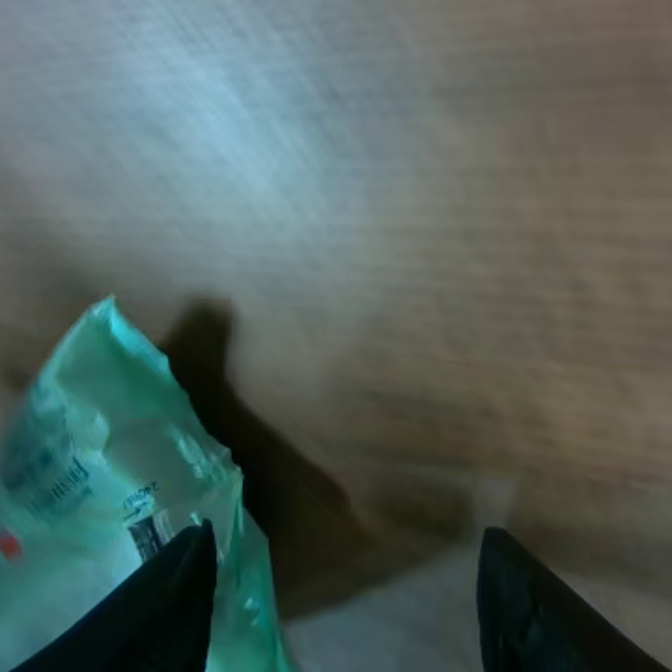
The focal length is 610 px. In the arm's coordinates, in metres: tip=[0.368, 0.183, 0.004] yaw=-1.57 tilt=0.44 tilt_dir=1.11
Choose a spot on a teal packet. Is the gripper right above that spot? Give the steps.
Teal packet: pixel (90, 495)
Where the gripper would land: (380, 506)
Error right in the image ~ -0.043 m
Error up in the image ~ 0.005 m
Image right, in the arm's axes = (cos(yaw), sin(yaw)) = (cos(-1.57), sin(-1.57)) = (0.001, -1.000)
Image up, in the arm's axes = (-sin(yaw), cos(yaw)) = (1.000, 0.001)
Move = error right * image right + error up * image up = -0.043 * (0.001, -1.000) + 0.005 * (1.000, 0.001) = (0.005, 0.043) m
Target = tip + move = (0.368, 0.183) + (0.005, 0.043) = (0.373, 0.226) m
Distance to move = sqrt(0.005**2 + 0.043**2) = 0.043 m
Lined up (within 0.02 m)? 0.043 >= 0.02, so no
